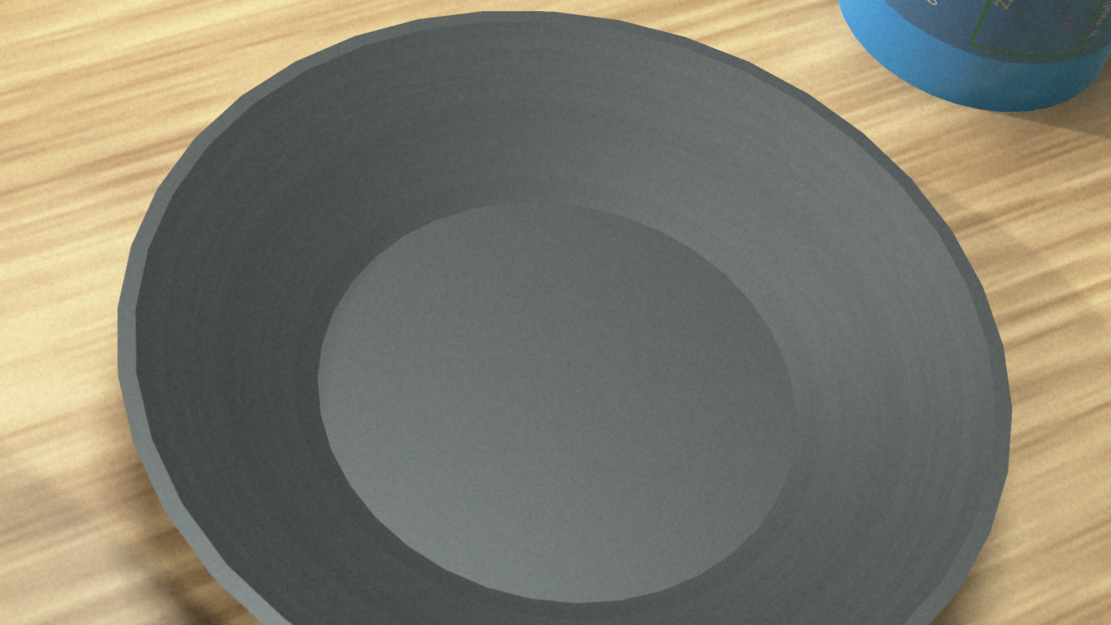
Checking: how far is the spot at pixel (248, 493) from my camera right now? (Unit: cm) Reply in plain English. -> It's about 30.7 cm away.
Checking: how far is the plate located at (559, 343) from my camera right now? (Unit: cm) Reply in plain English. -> The plate located at (559, 343) sits about 34.8 cm away.
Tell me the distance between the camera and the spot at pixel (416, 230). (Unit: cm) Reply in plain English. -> Roughly 35.9 cm.
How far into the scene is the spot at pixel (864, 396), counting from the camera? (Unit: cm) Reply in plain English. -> Looks like 34.4 cm.
